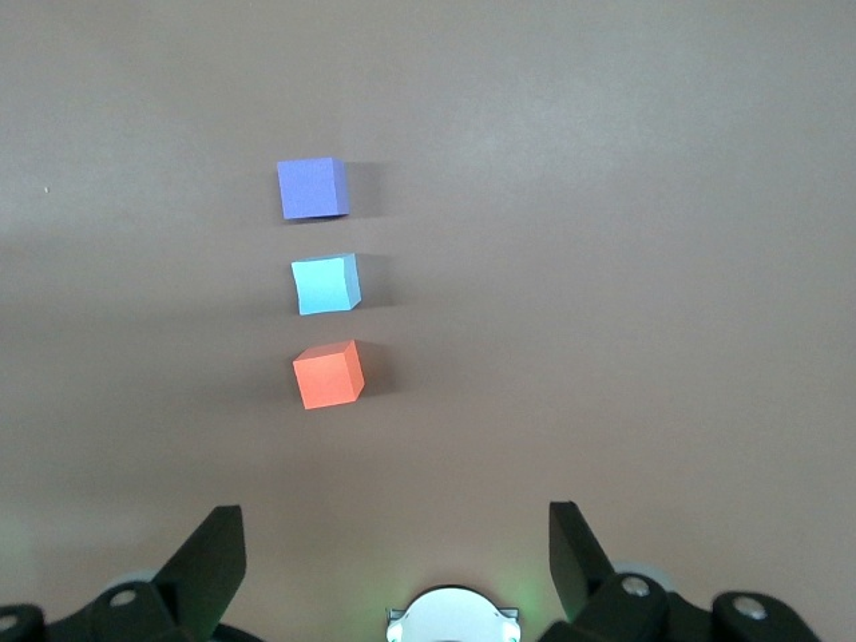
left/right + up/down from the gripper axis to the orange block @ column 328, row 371 Go 10.4 cm left and 4.6 cm down.
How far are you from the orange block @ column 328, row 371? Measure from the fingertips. It measures 44.7 cm.
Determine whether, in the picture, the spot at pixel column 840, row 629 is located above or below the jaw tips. In the picture, the spot at pixel column 840, row 629 is below the jaw tips.
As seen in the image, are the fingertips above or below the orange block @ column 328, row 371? The fingertips appear below the orange block @ column 328, row 371 in the image.
